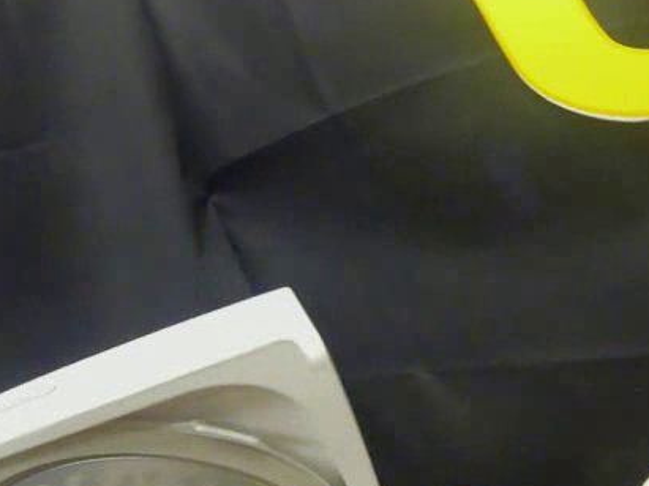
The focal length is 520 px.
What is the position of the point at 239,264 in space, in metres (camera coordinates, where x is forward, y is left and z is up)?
(0.665, 0.112, -0.031)

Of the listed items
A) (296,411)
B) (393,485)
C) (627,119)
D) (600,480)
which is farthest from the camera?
(393,485)

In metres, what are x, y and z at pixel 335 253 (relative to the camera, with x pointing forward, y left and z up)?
(0.614, -0.013, -0.014)

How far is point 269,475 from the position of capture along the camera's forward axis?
151 millimetres

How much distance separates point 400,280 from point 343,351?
0.126m

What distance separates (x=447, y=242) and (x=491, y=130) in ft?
0.484

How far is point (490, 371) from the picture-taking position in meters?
0.541

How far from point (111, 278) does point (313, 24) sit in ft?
1.436

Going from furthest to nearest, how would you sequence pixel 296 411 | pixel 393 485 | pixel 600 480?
pixel 393 485
pixel 600 480
pixel 296 411

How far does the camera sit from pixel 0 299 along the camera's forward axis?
612 millimetres

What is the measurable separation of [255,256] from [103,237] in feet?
0.660

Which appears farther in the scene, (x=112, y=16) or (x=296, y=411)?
(x=112, y=16)

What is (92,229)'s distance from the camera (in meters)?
0.608

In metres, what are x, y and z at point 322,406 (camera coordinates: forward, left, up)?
(0.143, 0.000, -0.054)

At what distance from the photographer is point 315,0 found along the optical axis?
556 millimetres

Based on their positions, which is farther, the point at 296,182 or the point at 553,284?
the point at 296,182

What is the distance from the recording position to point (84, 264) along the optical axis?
61.1 centimetres

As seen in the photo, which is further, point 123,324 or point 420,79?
point 123,324

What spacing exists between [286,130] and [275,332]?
50.4 centimetres

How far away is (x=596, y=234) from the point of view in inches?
17.61

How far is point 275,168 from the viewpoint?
634 mm

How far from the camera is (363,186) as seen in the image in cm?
58.3
